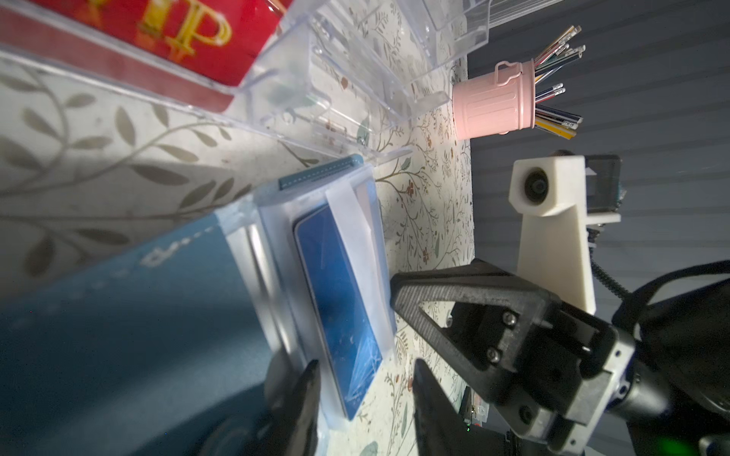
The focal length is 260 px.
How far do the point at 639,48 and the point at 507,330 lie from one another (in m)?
0.683

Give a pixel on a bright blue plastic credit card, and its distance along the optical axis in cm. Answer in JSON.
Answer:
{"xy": [339, 292], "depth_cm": 10.0}

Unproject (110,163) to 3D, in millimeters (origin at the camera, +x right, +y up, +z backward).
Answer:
(-62, 15, -62)

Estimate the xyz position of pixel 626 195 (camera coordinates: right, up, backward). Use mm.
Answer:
(522, 62, -511)

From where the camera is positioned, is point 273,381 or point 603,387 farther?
point 603,387

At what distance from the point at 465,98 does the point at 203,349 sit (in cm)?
46.1

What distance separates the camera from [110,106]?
0.062 m

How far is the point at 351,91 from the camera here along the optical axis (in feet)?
0.513

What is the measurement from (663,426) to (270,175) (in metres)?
0.289

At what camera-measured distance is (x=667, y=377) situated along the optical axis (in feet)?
0.493

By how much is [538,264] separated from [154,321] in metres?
0.195

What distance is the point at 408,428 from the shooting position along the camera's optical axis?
0.734 ft

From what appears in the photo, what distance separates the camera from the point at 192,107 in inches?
3.02

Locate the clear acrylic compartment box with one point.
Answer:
(347,90)

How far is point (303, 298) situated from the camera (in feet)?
0.289

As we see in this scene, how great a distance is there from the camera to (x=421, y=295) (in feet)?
0.456

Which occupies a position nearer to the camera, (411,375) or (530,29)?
(411,375)

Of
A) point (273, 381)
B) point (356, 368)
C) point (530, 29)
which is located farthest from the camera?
point (530, 29)

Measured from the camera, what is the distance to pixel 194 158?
79mm
